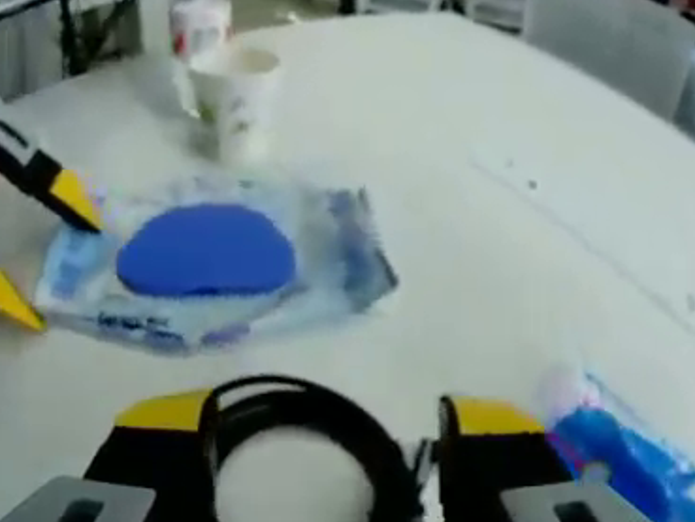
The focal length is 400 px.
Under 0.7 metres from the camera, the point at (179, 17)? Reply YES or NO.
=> YES
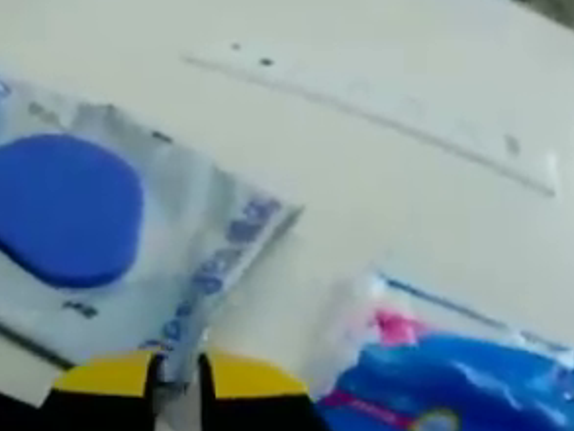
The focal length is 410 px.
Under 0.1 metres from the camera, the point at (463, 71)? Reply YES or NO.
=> NO
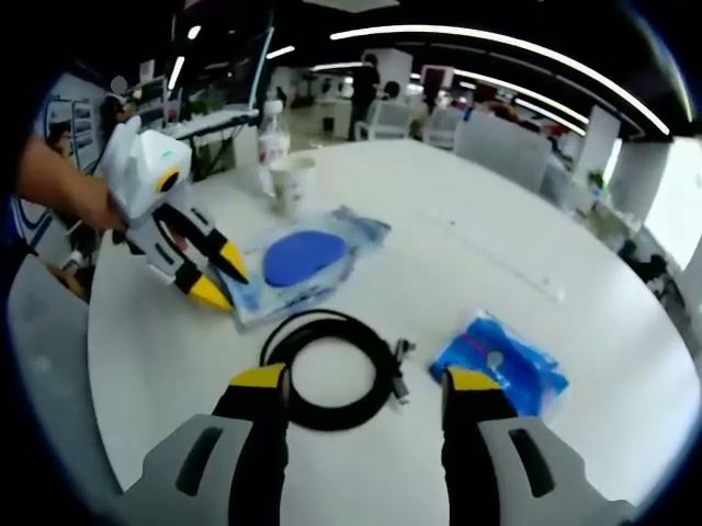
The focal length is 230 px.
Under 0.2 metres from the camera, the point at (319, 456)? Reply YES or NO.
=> YES
